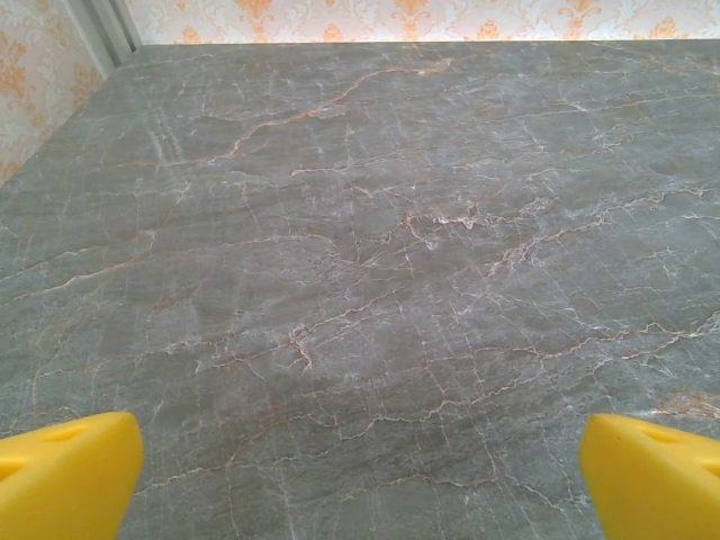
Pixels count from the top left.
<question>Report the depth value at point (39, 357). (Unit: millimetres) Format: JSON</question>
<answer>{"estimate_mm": 201}</answer>
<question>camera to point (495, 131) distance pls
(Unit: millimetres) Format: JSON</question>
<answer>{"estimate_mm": 285}</answer>
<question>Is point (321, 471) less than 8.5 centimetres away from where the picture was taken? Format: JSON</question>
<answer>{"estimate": false}</answer>
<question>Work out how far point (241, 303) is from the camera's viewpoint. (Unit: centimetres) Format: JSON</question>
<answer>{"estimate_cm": 21.2}</answer>
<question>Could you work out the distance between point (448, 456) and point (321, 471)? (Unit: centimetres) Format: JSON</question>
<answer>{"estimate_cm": 4.7}</answer>
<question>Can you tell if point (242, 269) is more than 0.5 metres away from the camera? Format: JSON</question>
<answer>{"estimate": false}</answer>
